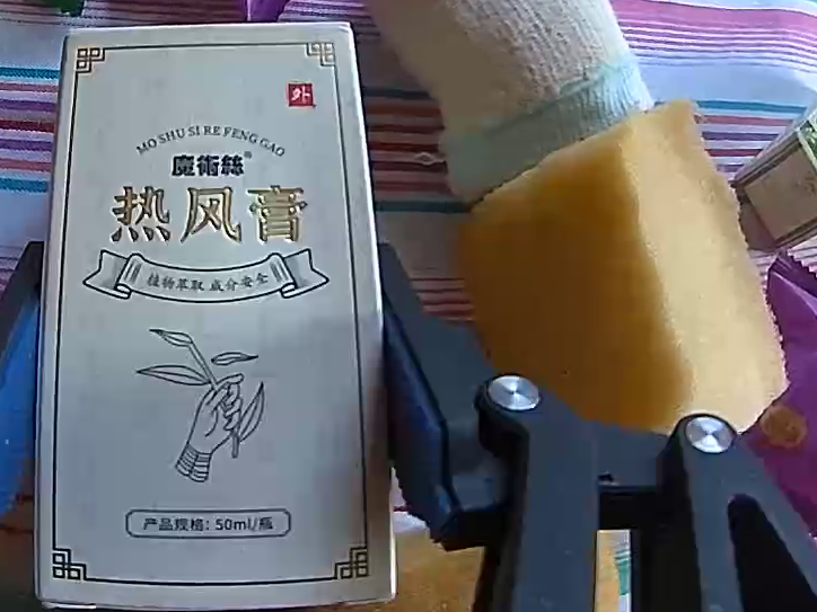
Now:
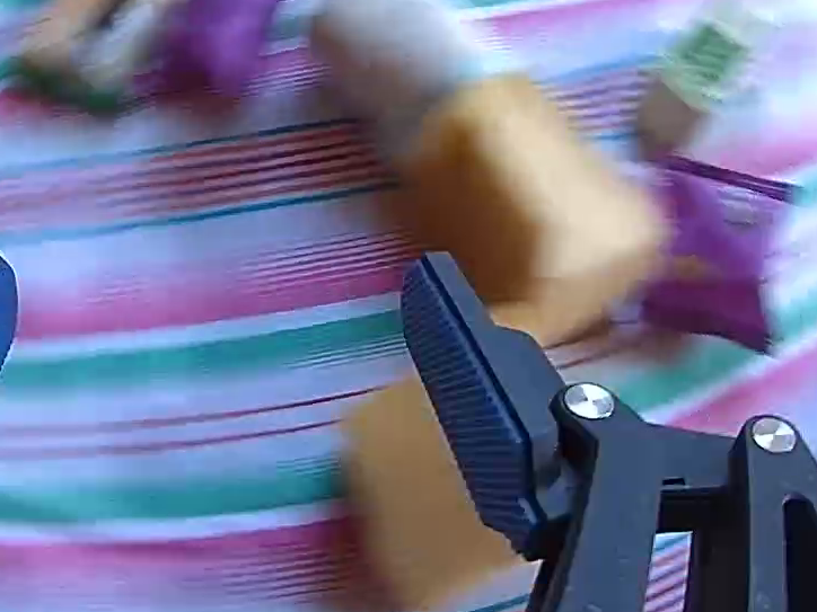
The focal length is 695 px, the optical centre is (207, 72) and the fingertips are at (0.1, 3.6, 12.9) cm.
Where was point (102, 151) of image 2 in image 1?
[23, 61]
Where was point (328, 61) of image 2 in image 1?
out of view
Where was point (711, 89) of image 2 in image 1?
out of view
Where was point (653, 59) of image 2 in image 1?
[772, 109]
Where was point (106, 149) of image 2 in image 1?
[30, 60]
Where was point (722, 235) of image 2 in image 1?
out of view
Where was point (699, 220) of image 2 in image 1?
[812, 357]
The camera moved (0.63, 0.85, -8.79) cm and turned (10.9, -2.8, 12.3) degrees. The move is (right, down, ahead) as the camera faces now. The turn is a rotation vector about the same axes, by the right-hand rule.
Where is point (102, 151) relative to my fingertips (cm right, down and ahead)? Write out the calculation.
Same point in image 1: (23, 61)
Lens distortion: small
Without the rotation = (23, 61) rotated by (-10.9, 2.8, -12.3) degrees = (72, 229)
Parallax in y = 229 - 151 = 78 px
Pixels from centre = 229 - 72 = 157 px
Depth = (focal length * move down - pixels from centre * move ahead) / parallax = (695 * 0.85 - 157 * (-8.79)) / 78 = (590.75 - (-1380.03)) / 78 = 1970.78 / 78 = 25.3 cm
Right of the camera = (x - centre x) * depth / focal length = (102 - 207) * 25.3 / 695 = -3.8 cm
Down from the camera = (y - centre y) * depth / focal length = (151 - 72) * 25.3 / 695 = 2.9 cm
From the fingertips = (right, down, depth) - fingertips = (-3.8, 2.9, 25.3) - (0.1, 3.6, 12.9) = (-3.9, -0.7, 12.4) cm
Between the fingers? no
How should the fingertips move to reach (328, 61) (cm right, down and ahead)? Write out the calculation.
Same point in image 1: out of view, so can't triangulate
Depth ≈ 24.6 cm
Right of the camera = (x - centre x) * depth / focal length = (328 - 207) * 24.6 / 695 = 4.3 cm
Down from the camera = (y - centre y) * depth / focal length = (61 - 72) * 24.6 / 695 = -0.4 cm
From the fingertips = (right, down, depth) - fingertips = (4.3, -0.4, 24.6) - (0.1, 3.6, 12.9) = (4.2, -4.0, 11.7) cm
Between the fingers? no
